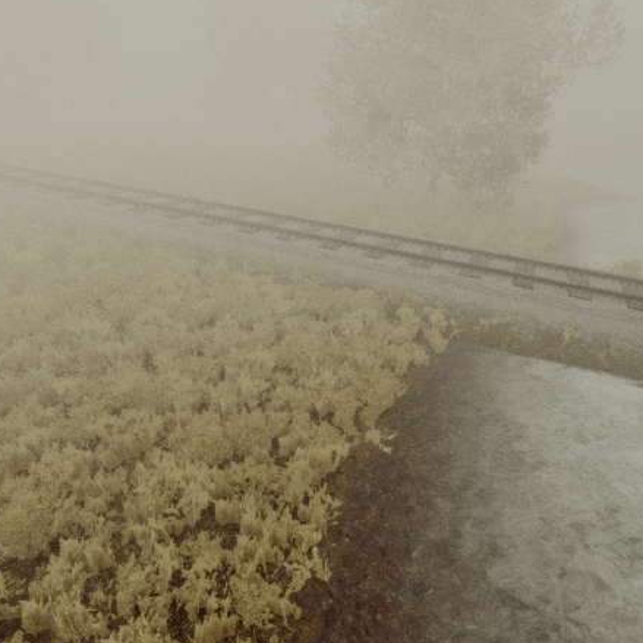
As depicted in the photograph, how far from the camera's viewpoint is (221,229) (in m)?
14.9

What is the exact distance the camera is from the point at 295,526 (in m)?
5.59

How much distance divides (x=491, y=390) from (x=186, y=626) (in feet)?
20.2

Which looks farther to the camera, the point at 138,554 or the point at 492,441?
the point at 492,441

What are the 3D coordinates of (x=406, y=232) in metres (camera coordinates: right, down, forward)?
(3.35, -3.47, 17.77)

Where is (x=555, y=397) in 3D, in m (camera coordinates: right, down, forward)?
(4.51, 1.46, 8.53)

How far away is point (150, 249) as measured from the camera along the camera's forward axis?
1332cm

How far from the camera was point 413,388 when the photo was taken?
28.0 ft

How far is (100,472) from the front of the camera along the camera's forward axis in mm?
6286

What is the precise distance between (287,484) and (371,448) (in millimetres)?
1523

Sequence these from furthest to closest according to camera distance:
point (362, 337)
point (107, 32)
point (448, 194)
1. point (107, 32)
2. point (448, 194)
3. point (362, 337)

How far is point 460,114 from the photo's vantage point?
19.3 m

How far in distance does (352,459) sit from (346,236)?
9.20m

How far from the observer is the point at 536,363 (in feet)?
31.5

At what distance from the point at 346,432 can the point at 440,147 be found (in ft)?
59.7

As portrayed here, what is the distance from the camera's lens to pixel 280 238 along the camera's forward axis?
14239 millimetres

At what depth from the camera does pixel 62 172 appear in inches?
914

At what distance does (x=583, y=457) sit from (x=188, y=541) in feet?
19.2

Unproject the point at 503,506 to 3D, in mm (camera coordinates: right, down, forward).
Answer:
(2485, 2503, 6167)

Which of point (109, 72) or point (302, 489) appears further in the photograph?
point (109, 72)

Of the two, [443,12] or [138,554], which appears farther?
[443,12]

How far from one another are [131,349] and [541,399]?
7.60m

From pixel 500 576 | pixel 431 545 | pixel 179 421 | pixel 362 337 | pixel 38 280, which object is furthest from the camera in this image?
pixel 38 280
